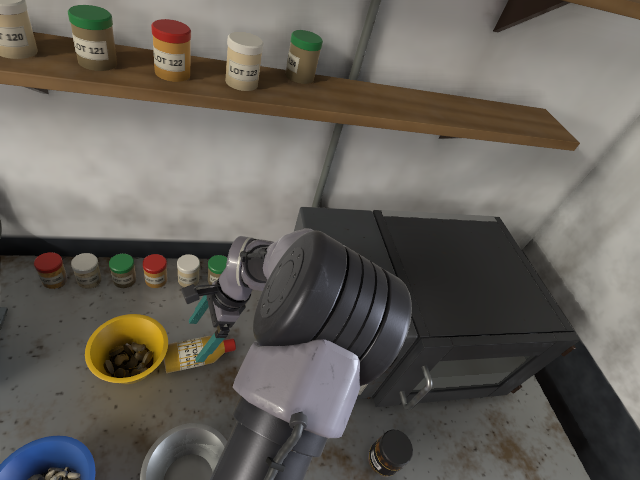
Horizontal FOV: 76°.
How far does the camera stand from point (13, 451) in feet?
2.359

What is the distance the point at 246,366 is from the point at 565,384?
1.186 m

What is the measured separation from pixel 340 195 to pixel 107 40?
0.598m

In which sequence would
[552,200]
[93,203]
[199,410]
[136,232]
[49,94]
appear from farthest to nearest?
[552,200] → [136,232] → [93,203] → [199,410] → [49,94]

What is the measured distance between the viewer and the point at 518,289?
0.892 metres

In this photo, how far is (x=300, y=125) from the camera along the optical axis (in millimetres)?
856

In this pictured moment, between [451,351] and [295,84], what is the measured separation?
1.840ft

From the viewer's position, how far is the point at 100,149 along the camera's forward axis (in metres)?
0.819

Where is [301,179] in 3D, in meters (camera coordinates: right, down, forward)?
(-0.044, -0.144, 0.965)

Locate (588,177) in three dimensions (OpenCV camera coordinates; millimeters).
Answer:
(741, -173, 1122)

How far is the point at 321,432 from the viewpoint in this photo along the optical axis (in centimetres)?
29.5

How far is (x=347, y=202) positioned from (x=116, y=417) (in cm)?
69.3

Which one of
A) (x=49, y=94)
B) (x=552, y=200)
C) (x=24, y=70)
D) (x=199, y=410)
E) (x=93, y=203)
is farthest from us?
(x=552, y=200)

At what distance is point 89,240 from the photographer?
3.262 ft

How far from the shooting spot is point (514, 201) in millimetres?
1157

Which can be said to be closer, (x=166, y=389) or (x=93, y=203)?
(x=166, y=389)

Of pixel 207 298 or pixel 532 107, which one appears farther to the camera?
pixel 532 107

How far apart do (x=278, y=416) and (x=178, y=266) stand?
766 mm

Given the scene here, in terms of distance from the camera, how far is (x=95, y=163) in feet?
2.759

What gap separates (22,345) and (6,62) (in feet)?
1.897

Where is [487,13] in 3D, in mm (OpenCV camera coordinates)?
(309, -417, 749)

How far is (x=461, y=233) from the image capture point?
0.981m

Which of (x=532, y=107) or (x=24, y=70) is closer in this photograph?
(x=24, y=70)
